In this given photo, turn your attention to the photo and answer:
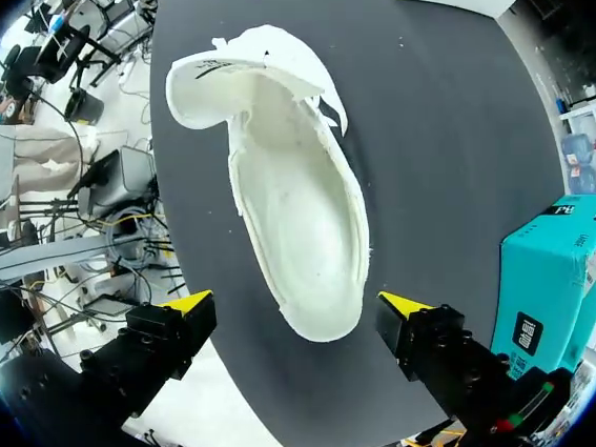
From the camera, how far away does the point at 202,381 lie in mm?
1124

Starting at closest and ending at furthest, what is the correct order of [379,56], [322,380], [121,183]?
[379,56] → [322,380] → [121,183]

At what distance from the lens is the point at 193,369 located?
1.120 meters

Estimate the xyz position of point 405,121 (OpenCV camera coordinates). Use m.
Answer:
(0.120, -0.113, 0.209)

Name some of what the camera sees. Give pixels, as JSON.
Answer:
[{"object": "shoe", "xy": [294, 222]}]

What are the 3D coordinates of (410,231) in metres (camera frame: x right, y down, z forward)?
(0.121, 0.010, 0.219)

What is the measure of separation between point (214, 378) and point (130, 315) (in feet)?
4.932

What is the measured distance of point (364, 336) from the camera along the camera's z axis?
9.13 inches

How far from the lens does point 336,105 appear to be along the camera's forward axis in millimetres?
211

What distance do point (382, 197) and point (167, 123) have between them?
27.2cm

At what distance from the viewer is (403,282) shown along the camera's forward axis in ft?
0.734

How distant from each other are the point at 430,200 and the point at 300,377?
270 millimetres

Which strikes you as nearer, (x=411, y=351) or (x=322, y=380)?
(x=411, y=351)

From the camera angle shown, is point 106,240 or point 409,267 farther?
point 106,240

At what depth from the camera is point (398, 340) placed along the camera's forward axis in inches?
3.11

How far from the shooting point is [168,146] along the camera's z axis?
22.9 centimetres

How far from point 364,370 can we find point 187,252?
26.8 cm

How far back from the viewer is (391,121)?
0.689 feet
